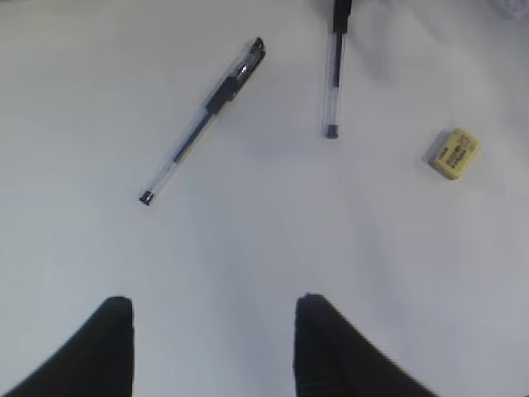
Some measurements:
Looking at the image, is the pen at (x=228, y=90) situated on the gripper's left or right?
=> Right for the pen at (x=228, y=90).
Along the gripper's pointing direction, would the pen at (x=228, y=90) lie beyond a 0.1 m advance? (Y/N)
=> Y
